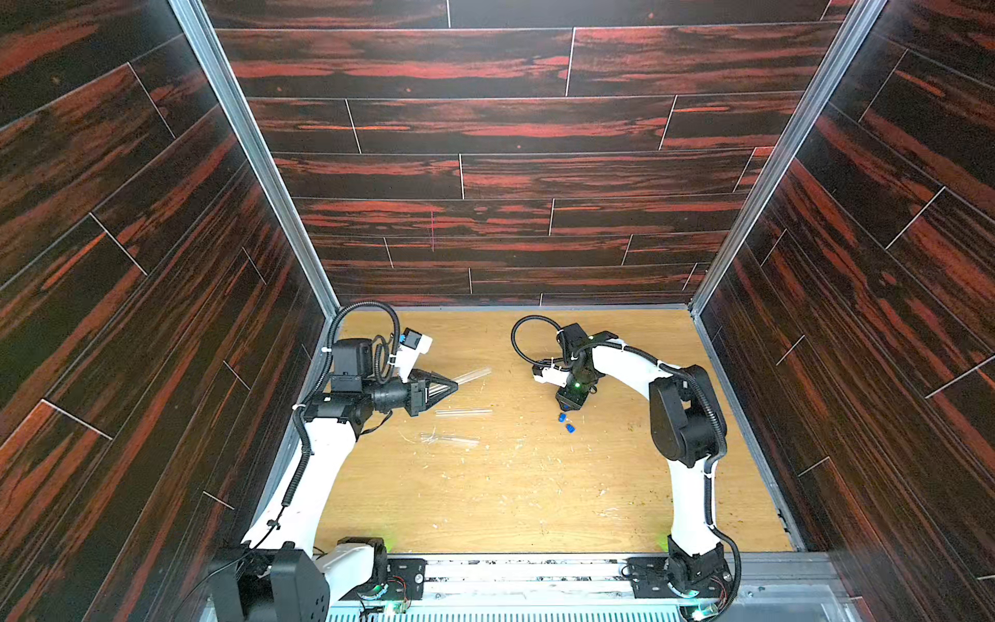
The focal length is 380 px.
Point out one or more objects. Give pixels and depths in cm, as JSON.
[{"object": "aluminium front rail", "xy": [480, 588], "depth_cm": 75.1}]
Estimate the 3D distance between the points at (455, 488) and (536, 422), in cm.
25.8
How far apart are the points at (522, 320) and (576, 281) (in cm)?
32.4
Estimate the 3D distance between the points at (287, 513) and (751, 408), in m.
1.07
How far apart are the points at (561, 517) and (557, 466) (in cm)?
11.3
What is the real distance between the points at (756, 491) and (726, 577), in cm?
21.8
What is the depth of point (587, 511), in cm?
83.4
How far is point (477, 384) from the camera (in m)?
1.04
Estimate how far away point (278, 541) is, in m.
0.41
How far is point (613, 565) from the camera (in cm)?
77.7
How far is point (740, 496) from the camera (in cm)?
85.3
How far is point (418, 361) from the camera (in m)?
0.67
